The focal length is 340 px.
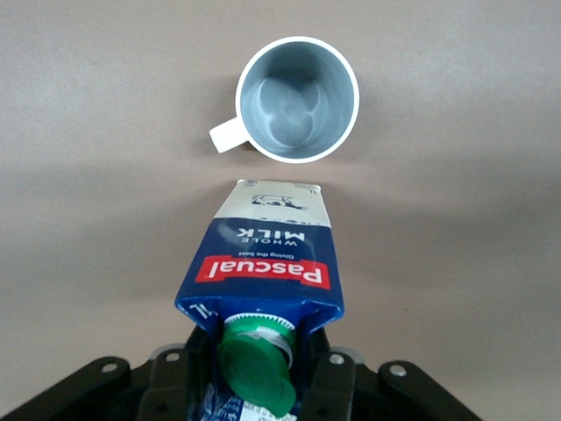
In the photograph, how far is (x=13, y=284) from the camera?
352mm

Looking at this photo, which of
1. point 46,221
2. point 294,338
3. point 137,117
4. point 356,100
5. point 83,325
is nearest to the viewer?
point 294,338

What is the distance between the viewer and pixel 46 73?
30.6 cm

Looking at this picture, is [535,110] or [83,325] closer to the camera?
[535,110]

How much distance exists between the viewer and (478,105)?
12.81 inches

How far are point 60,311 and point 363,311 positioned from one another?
12.85 inches

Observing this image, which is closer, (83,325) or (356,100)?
(356,100)

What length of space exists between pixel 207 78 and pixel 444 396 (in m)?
0.30

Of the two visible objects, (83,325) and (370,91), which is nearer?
(370,91)

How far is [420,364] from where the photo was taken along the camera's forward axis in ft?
1.28

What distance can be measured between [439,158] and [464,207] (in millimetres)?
59

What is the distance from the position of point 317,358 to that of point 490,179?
0.31 meters

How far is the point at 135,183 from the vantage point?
1.088ft

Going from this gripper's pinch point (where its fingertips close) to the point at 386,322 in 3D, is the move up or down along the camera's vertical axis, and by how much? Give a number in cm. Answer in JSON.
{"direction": "down", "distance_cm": 5.8}

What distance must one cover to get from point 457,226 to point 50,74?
0.42 m

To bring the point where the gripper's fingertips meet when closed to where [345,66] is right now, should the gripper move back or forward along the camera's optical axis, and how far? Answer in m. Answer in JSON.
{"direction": "forward", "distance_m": 0.055}

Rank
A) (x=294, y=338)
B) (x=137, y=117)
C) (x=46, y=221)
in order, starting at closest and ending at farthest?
1. (x=294, y=338)
2. (x=137, y=117)
3. (x=46, y=221)

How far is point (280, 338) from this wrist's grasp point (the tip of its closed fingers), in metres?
0.04

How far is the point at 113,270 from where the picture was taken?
0.35m

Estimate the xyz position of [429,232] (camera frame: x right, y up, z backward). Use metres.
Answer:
(0.153, -0.019, -0.354)

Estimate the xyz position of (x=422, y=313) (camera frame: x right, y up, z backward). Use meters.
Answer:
(0.155, -0.110, -0.375)

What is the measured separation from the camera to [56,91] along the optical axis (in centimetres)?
31.0

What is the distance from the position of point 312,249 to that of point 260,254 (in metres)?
0.03

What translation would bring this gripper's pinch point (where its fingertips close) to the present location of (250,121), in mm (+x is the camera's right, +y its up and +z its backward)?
(-16, 136, -105)

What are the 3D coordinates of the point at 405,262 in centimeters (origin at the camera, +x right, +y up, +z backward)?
(13.0, -5.1, -36.0)

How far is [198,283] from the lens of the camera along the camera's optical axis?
140 millimetres

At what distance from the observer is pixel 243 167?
331 mm
